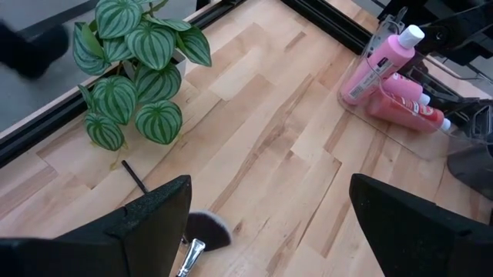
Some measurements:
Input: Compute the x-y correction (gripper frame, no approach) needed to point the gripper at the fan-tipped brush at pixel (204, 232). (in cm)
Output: left: 6.7 cm; down: 16.3 cm
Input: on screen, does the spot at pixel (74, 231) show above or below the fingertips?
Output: below
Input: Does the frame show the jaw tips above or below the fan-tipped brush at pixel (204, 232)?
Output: above
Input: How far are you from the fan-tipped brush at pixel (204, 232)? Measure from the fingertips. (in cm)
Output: 23.9 cm
